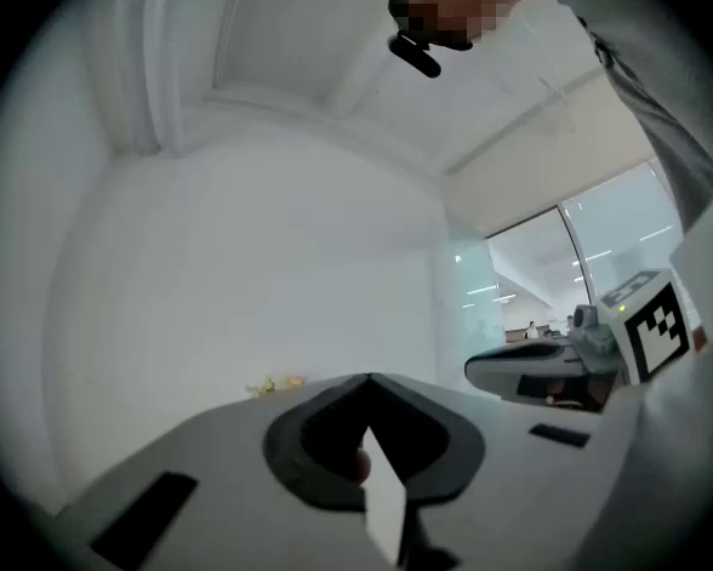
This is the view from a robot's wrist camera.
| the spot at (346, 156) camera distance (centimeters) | 115.8 |
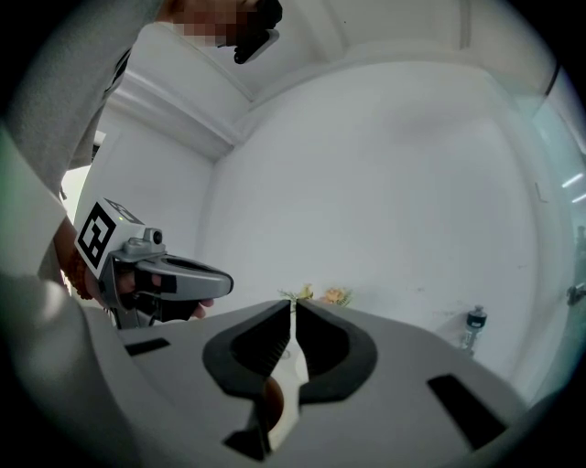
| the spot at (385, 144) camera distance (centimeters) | 44.9 |
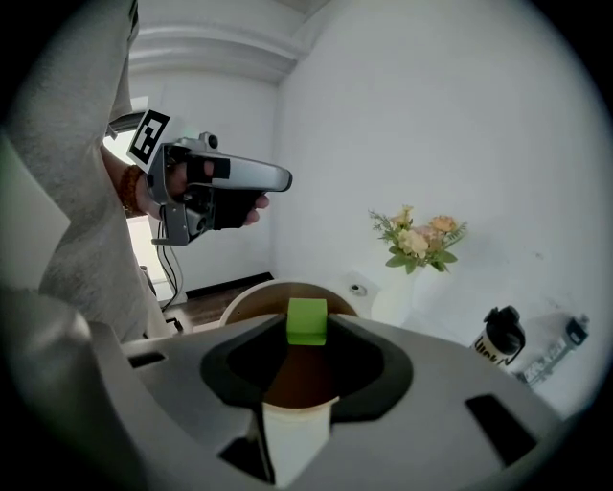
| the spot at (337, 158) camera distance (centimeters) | 57.1 |
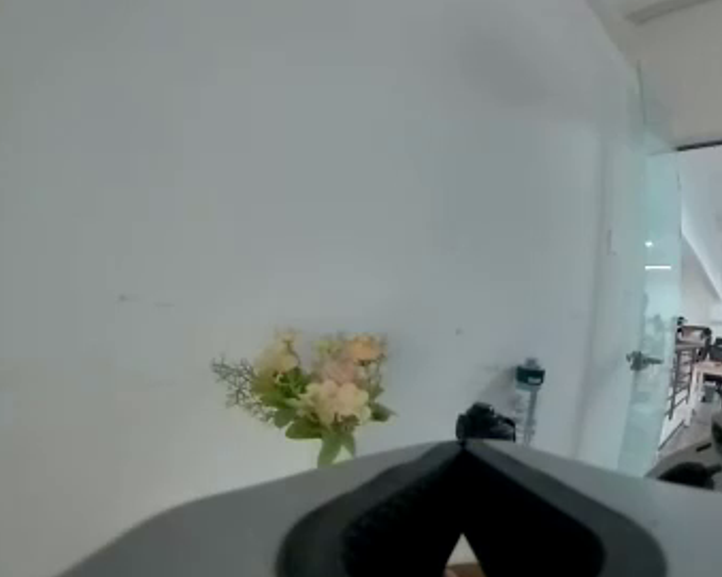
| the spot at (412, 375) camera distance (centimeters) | 56.9 |
